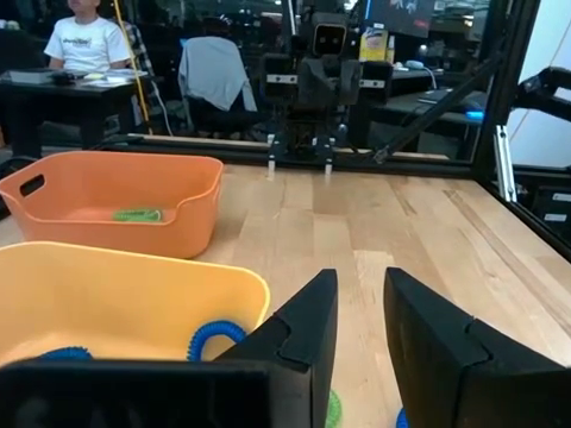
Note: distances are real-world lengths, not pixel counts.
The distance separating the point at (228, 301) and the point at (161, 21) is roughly 138.7 inches.
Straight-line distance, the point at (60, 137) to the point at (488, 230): 102.3 inches.
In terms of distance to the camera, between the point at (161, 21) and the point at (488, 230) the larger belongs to the point at (161, 21).
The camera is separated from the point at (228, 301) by 11.1 inches.
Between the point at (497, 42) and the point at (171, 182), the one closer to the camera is the point at (171, 182).
